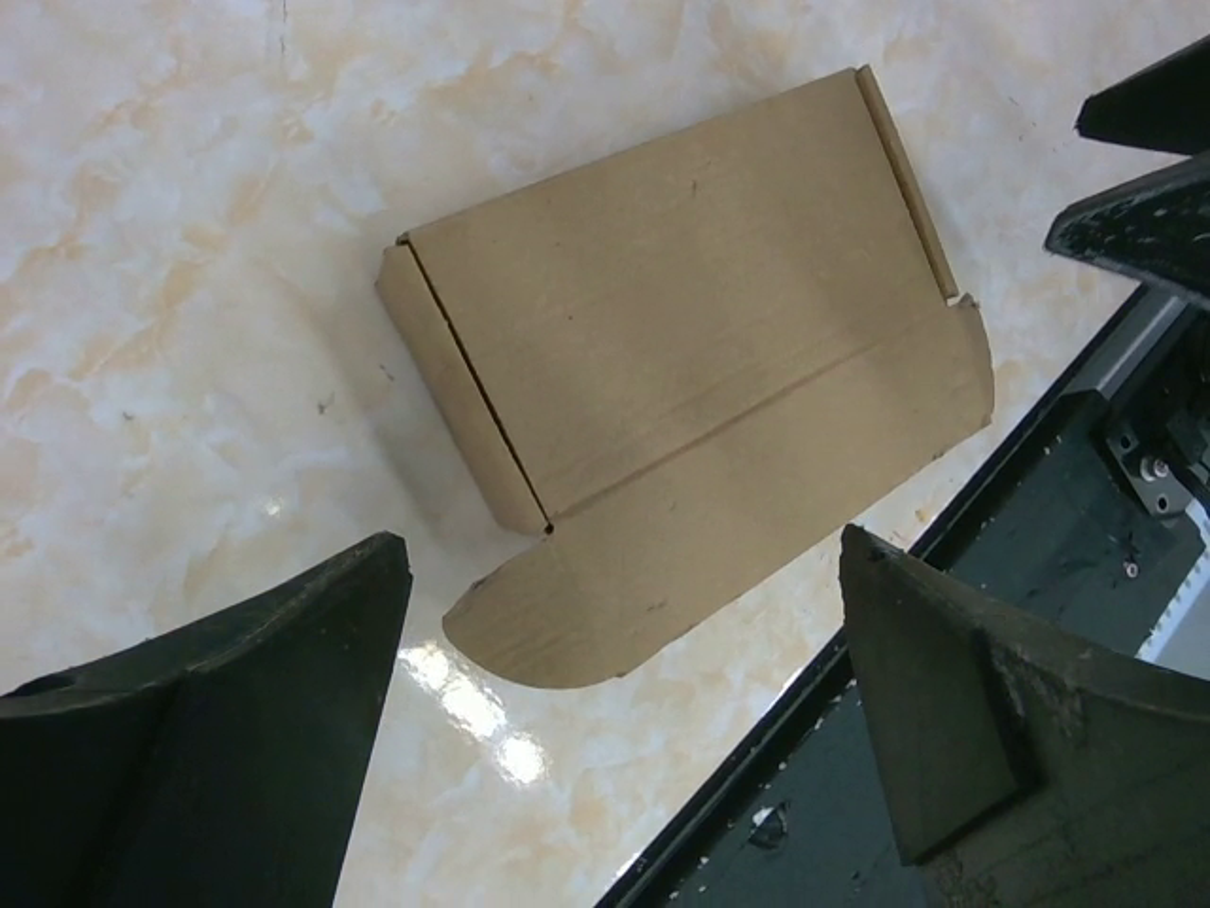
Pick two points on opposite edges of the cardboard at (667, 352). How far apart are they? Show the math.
Actual size ≈ 14.0 cm
Opposite edges: (597, 161), (754, 585)
Size in pixels = √((754 - 597)² + (585 - 161)²) = 452 px
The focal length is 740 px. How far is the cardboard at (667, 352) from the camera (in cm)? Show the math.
Depth = focal length × actual size / size in pixels = 740 × 14.0 / 452 = 22.9 cm
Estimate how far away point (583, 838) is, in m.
0.27
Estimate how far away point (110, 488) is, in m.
0.22
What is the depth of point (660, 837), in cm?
27.8
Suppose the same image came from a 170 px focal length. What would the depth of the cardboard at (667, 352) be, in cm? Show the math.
Depth = focal length × actual size / size in pixels = 170 × 14.0 / 452 = 5.3 cm
